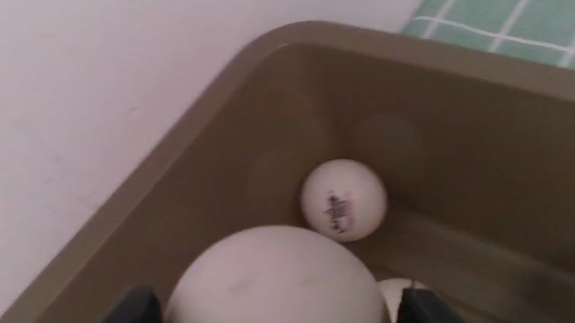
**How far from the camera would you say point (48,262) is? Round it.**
0.27 metres

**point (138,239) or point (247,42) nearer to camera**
point (138,239)

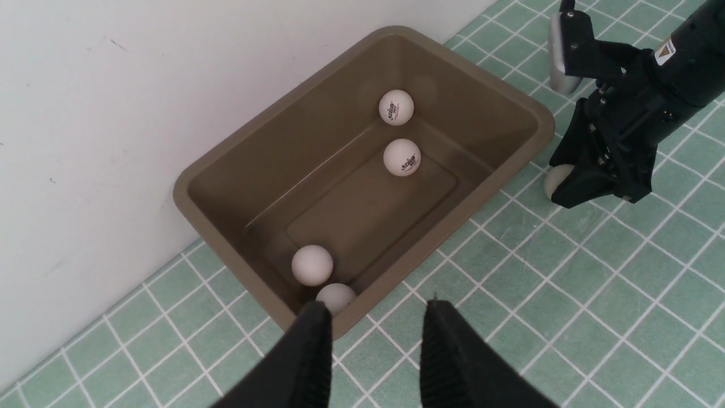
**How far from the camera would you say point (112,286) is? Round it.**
0.51 metres

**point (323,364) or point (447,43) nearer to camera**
point (323,364)

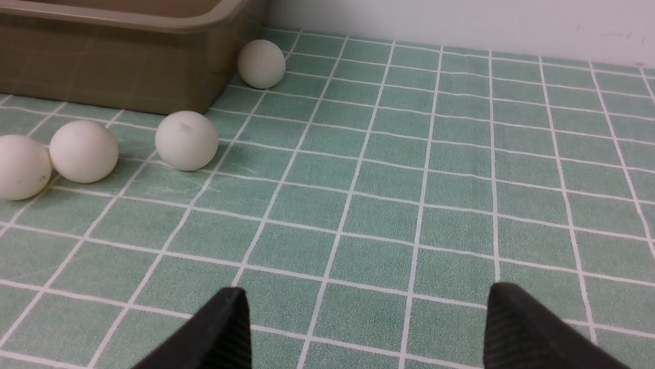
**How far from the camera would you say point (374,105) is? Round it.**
0.45 metres

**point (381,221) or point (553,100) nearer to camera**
point (381,221)

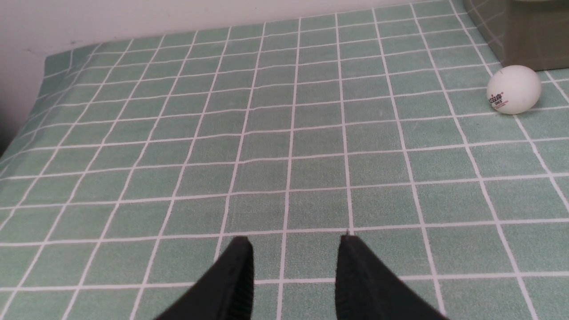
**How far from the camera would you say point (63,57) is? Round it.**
0.55 metres

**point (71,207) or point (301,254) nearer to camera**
point (301,254)

